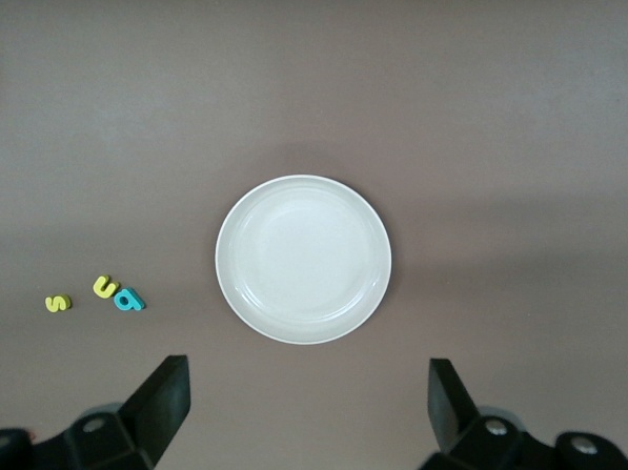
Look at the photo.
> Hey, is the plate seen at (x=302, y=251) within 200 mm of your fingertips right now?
nope
